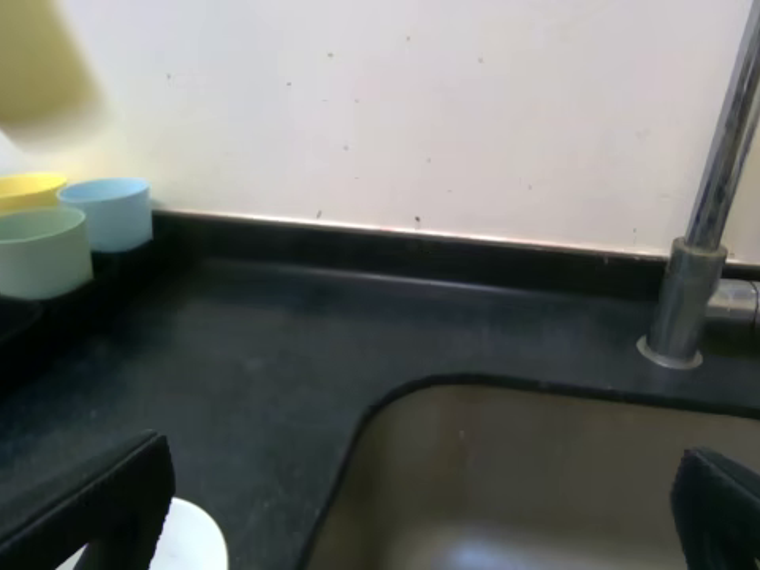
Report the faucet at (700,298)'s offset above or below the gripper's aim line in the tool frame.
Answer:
Down by 11 cm
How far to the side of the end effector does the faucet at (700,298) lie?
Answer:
Right by 19 cm
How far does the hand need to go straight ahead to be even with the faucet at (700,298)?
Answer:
Approximately 26 cm
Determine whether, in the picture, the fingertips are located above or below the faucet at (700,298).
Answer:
Below
